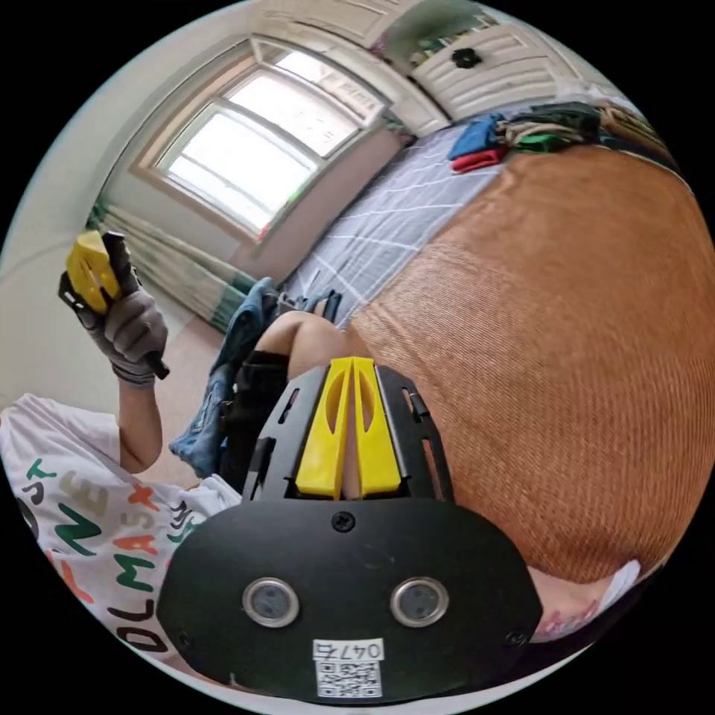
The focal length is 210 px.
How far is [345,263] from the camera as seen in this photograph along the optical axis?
0.737 meters

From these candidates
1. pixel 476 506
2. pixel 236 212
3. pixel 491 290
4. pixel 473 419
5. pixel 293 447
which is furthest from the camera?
pixel 236 212

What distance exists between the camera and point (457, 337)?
0.816 feet

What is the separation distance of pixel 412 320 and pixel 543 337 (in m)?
0.196

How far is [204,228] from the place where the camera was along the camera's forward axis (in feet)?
3.848

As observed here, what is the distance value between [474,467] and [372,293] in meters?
0.403

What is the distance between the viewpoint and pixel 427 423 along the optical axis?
7.9cm

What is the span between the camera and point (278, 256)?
4.842ft

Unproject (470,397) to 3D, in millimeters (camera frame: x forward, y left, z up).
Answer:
(201, -116, -37)

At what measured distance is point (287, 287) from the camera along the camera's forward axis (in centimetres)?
148.6

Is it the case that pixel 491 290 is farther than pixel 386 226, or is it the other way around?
pixel 386 226

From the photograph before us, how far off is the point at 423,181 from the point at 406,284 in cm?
68.5

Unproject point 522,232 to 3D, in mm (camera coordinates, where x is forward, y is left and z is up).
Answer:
(234, -259, 206)

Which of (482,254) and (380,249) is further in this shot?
(380,249)

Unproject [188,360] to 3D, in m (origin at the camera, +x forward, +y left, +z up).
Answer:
(1.072, 1.100, 0.010)

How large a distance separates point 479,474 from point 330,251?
46.19 inches

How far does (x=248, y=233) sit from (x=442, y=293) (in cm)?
170.9

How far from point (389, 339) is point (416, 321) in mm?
55

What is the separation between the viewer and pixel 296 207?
1.316 m

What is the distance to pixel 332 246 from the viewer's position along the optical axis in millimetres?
1085

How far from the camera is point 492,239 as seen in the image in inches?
10.83

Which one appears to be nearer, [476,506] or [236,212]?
[476,506]

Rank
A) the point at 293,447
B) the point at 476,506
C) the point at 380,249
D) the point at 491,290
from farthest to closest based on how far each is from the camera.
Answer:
1. the point at 380,249
2. the point at 491,290
3. the point at 476,506
4. the point at 293,447
